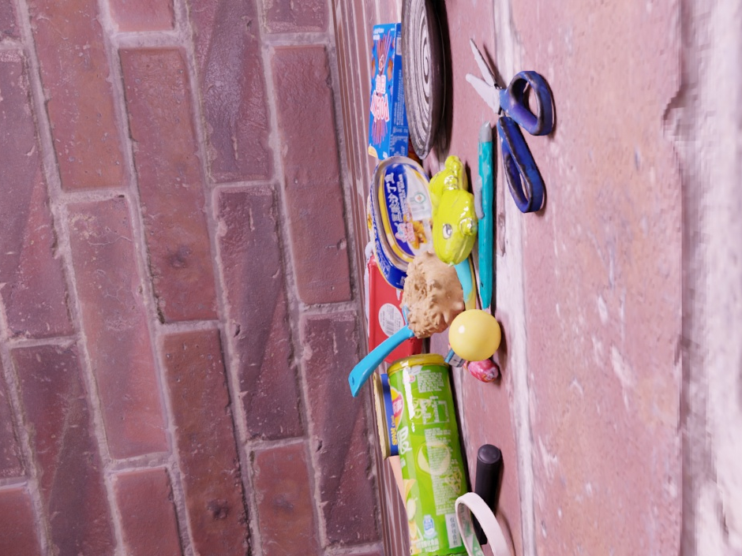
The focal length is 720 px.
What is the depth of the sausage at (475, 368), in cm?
64.3
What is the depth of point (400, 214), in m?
0.768
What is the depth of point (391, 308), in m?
0.919
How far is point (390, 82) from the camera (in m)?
0.842
